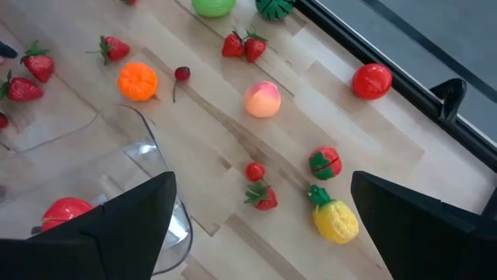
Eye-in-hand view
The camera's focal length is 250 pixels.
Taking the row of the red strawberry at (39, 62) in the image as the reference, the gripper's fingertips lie below it.
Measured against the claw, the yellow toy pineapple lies right.
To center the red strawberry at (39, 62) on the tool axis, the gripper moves 11.5 in to the left and 1.3 in up.
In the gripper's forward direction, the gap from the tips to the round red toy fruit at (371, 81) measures 11.1 in.
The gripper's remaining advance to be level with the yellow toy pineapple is 6.3 in.
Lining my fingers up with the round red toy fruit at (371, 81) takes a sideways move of 6.8 in to the right.
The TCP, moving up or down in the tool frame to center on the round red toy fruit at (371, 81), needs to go 0.2 in up.
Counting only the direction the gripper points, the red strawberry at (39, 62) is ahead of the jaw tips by 10.2 in.
